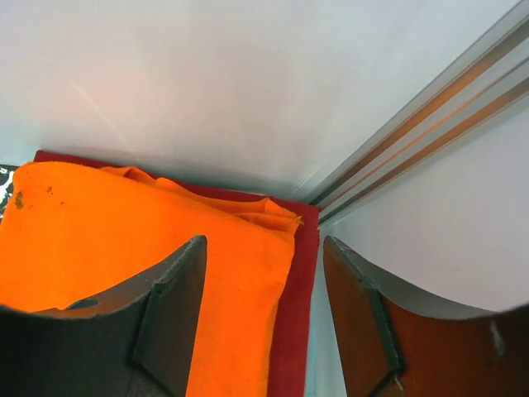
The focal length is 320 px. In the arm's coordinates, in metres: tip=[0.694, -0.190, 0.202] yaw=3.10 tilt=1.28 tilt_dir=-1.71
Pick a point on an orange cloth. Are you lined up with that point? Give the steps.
Orange cloth: at (83, 227)
Spot straight below the gripper: (225, 280)
Gap right in the picture: about -0.106 m
Gap up in the picture: about 0.036 m
Picture right, in the arm's axes = (cos(yaw), sin(yaw)) = (cos(3.10), sin(3.10)) = (-0.999, 0.042)
Picture up, in the arm's axes = (-sin(yaw), cos(yaw)) = (-0.042, -0.999)
Move = gap right * picture right + gap up * picture up = -0.106 * (-0.999, 0.042) + 0.036 * (-0.042, -0.999) = (0.104, -0.040) m
Target = tip + move = (0.694, -0.190) + (0.104, -0.040) = (0.798, -0.230) m
Length of the move = sqrt(0.104^2 + (-0.040)^2) = 0.111 m
Lined up (within 0.02 m)? 0.111 >= 0.02, so no
